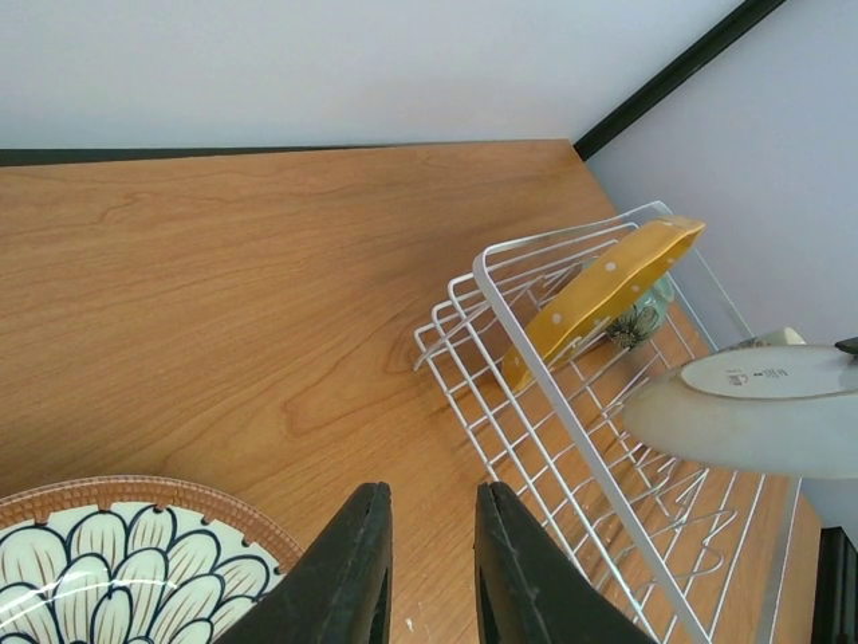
1. Please estimate the fingertips' distance from the yellow plate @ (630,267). (Unit: m) Roughly is fine.
0.28 m.
